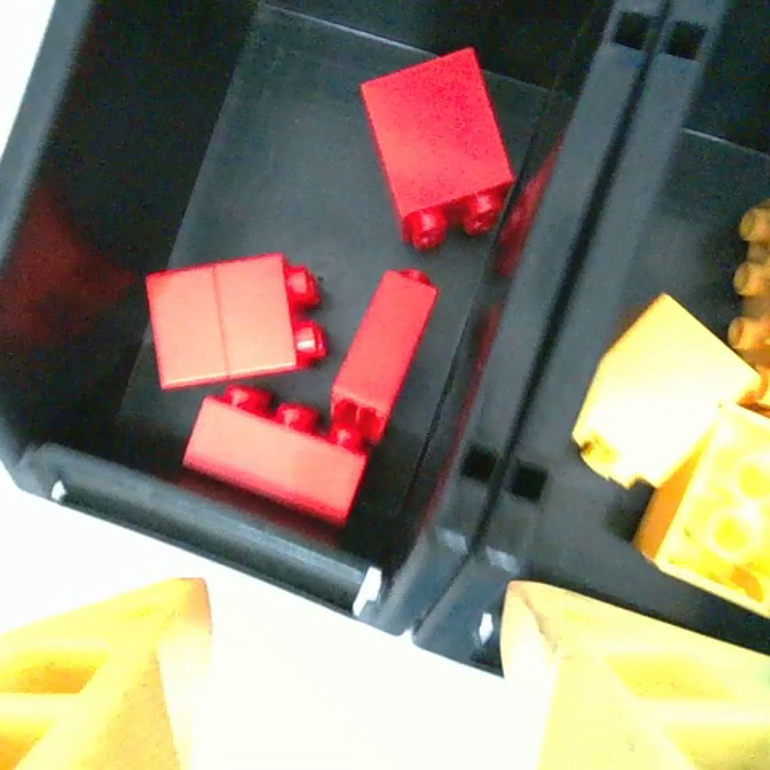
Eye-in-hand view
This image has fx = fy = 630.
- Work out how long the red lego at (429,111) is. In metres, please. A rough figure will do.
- 0.05 m
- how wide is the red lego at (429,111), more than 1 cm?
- Yes
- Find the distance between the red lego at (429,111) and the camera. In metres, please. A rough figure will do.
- 0.17 m
